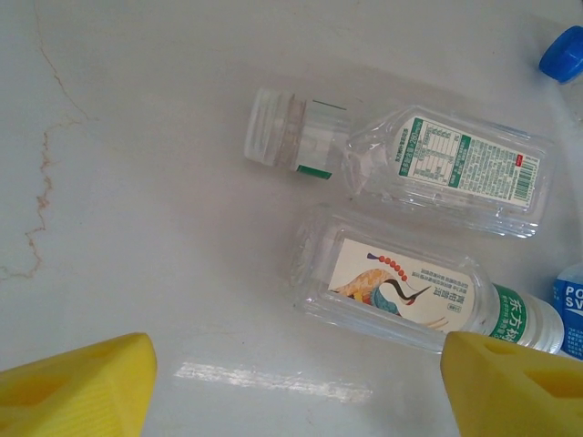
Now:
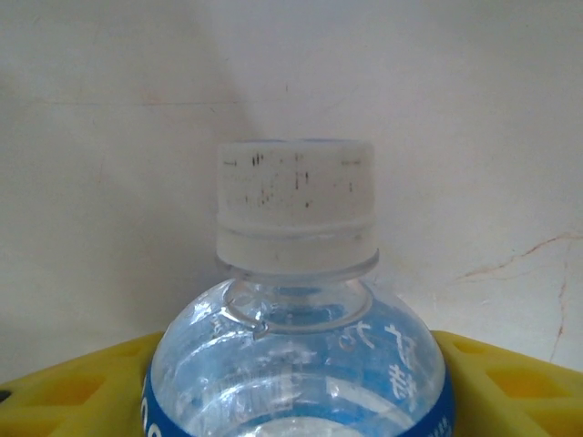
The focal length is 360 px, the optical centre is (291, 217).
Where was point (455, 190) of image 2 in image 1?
out of view
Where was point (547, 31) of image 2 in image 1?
out of view
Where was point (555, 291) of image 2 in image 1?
out of view
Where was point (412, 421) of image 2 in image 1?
out of view
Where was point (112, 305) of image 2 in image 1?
[526, 269]
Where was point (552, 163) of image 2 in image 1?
out of view
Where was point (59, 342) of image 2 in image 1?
[502, 280]
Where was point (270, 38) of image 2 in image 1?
out of view
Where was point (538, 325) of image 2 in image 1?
out of view
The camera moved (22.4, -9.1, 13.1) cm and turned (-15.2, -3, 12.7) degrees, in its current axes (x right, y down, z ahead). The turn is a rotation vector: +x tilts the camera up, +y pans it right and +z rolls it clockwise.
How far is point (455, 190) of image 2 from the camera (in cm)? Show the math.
In image 1: out of view, so can't triangulate
Estimated depth: about 10.6 cm
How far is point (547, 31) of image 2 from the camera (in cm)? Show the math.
In image 1: out of view, so can't triangulate
Estimated depth: about 9.8 cm
